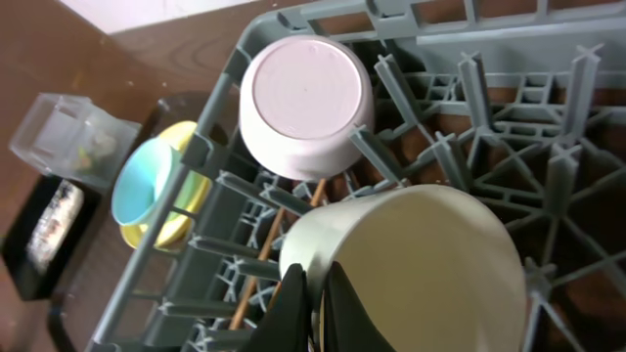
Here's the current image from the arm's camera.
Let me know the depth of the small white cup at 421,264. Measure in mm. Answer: approx. 139 millimetres
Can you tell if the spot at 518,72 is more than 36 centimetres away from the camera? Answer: no
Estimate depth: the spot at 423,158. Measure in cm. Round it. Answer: approx. 25 centimetres
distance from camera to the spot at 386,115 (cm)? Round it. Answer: approx. 29 centimetres
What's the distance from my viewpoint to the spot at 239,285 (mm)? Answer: approx. 303 millimetres
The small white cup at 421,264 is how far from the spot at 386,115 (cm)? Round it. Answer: approx. 18 centimetres
